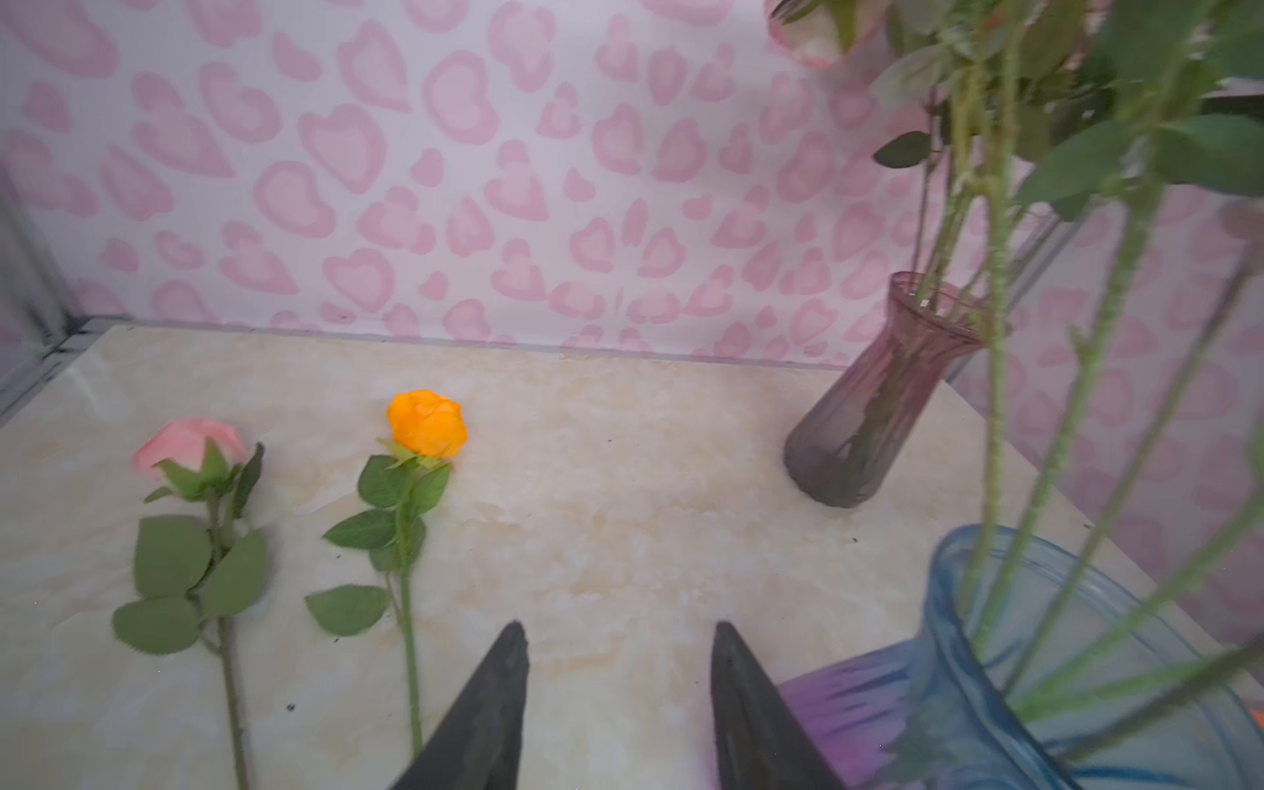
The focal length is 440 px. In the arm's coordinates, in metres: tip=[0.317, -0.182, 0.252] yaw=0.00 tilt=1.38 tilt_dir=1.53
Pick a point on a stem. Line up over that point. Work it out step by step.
Stem: at (1077, 577)
Where the gripper would land: below the picture
Offset right in the picture ~ 0.186 m
Offset up in the picture ~ 0.050 m
Picture right, in the arm's axes = (cos(yaw), sin(yaw)) = (cos(0.00), sin(0.00)) = (1.000, 0.000)
Picture up, in the arm's axes = (-sin(yaw), cos(yaw)) = (0.000, 1.000)
Move = offset right * picture right + offset up * picture up = 0.186 * (1.000, 0.000) + 0.050 * (0.000, 1.000) = (0.186, 0.050) m
Goal = tip + move = (0.317, -0.182) + (0.186, 0.050) = (0.503, -0.132) m
Distance to move = sqrt(0.186**2 + 0.050**2) = 0.193 m
Lined up before the move (within 0.02 m)? 0.193 >= 0.02, so no
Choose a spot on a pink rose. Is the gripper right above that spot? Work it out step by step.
Pink rose: at (178, 442)
Where the gripper would land: below the picture
Offset right in the picture ~ -0.283 m
Offset up in the picture ~ 0.195 m
Picture right, in the arm's axes = (cos(yaw), sin(yaw)) = (cos(0.00), sin(0.00)) = (1.000, 0.000)
Picture up, in the arm's axes = (-sin(yaw), cos(yaw)) = (0.000, 1.000)
Move = offset right * picture right + offset up * picture up = -0.283 * (1.000, 0.000) + 0.195 * (0.000, 1.000) = (-0.283, 0.195) m
Goal = tip + move = (0.317, -0.182) + (-0.283, 0.195) = (0.034, 0.013) m
Distance to move = sqrt((-0.283)**2 + 0.195**2) = 0.344 m
Lined up (within 0.02 m)? 0.344 >= 0.02, so no
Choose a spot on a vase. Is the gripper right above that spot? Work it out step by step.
Vase: at (844, 442)
Where the gripper would land: below the picture
Offset right in the picture ~ 0.269 m
Offset up in the picture ~ 0.274 m
Picture right, in the arm's axes = (cos(yaw), sin(yaw)) = (cos(0.00), sin(0.00)) = (1.000, 0.000)
Picture up, in the arm's axes = (-sin(yaw), cos(yaw)) = (0.000, 1.000)
Move = offset right * picture right + offset up * picture up = 0.269 * (1.000, 0.000) + 0.274 * (0.000, 1.000) = (0.269, 0.274) m
Goal = tip + move = (0.317, -0.182) + (0.269, 0.274) = (0.586, 0.092) m
Distance to move = sqrt(0.269**2 + 0.274**2) = 0.384 m
Lined up (within 0.02 m)? 0.384 >= 0.02, so no
